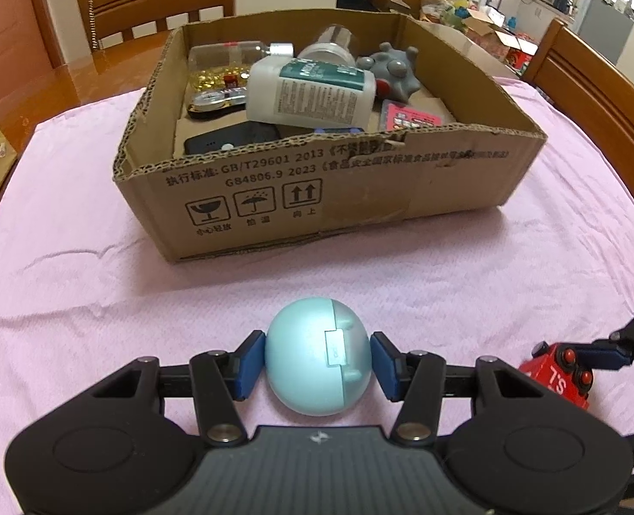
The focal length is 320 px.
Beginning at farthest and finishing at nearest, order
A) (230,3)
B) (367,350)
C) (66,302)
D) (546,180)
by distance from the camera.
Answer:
1. (230,3)
2. (546,180)
3. (66,302)
4. (367,350)

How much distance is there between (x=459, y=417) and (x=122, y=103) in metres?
0.410

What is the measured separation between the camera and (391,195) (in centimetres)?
17.7

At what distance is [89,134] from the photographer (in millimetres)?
250

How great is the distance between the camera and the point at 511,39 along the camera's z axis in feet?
6.834

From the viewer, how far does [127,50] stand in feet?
1.223

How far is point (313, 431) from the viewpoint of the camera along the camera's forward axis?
0.060 m

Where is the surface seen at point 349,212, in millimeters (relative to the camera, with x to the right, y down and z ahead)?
(19, -26, 183)

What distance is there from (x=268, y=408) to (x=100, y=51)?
0.629 meters

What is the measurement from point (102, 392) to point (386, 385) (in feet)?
0.324

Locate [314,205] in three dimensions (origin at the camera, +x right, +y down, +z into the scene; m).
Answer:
(-0.001, -0.028, 0.170)

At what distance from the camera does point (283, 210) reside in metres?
0.167

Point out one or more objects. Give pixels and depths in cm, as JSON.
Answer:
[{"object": "grey spiky toy", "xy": [389, 70], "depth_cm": 22.3}, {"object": "white bottle", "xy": [309, 90], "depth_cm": 18.2}, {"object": "pink cloth", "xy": [85, 239], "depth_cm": 18.7}, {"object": "pale blue egg-shaped case", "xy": [318, 362], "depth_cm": 13.1}, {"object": "cardboard box", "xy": [322, 187], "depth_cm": 15.9}]

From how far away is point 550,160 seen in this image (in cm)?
26.7

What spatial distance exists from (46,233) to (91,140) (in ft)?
0.372

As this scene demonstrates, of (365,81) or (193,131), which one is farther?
(193,131)

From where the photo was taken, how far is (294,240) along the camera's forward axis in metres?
0.194

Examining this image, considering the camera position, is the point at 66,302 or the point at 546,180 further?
the point at 546,180
